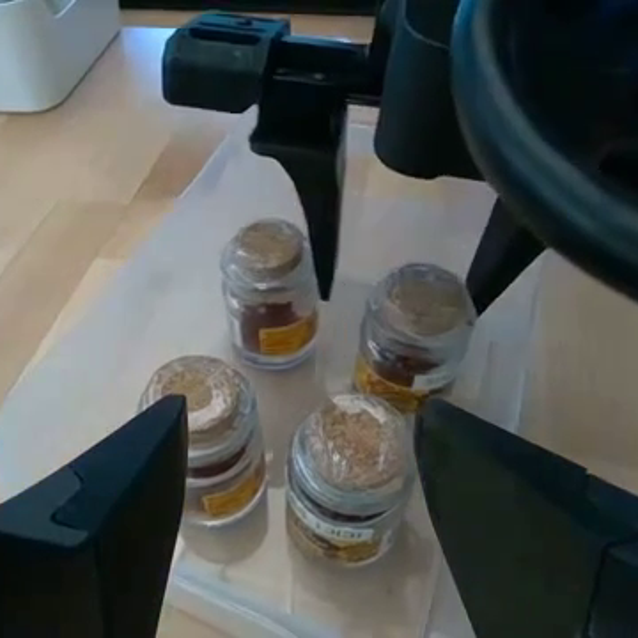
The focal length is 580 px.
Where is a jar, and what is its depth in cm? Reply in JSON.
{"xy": [268, 264], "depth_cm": 22.0}
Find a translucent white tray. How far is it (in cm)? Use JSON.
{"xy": [259, 592], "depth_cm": 20.1}
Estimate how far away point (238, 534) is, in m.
0.215
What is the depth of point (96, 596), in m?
0.060
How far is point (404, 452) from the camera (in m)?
0.169
